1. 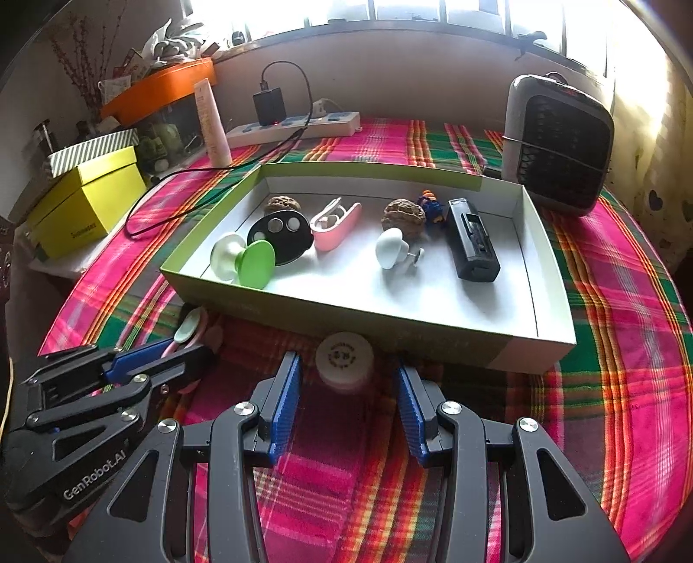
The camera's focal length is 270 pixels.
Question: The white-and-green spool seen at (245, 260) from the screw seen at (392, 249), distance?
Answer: Looks like 3.4 inches.

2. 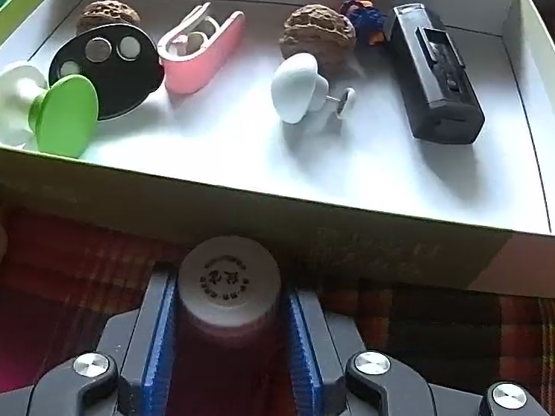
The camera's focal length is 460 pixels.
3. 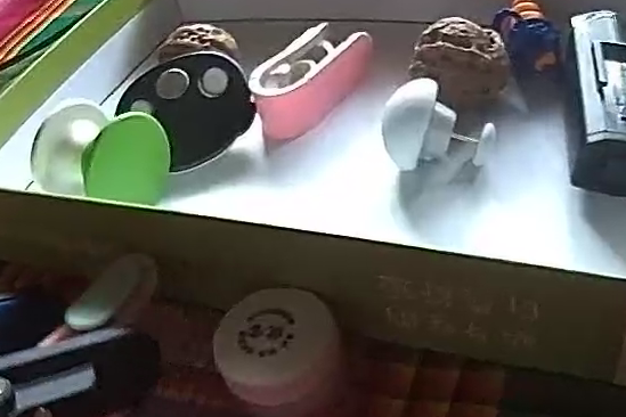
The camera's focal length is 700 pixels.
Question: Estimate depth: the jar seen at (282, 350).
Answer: That's 5.6 inches.

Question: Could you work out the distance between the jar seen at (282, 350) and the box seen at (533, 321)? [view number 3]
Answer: Estimated: 2.0 inches.

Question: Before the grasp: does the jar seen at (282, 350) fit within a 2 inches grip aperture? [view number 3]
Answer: yes

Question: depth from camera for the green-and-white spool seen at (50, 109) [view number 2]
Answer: I'd say 5.7 inches.

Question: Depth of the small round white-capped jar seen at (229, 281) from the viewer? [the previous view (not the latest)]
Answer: I'd say 4.4 inches.

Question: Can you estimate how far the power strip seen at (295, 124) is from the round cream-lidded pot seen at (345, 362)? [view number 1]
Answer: Estimated: 16.0 inches.

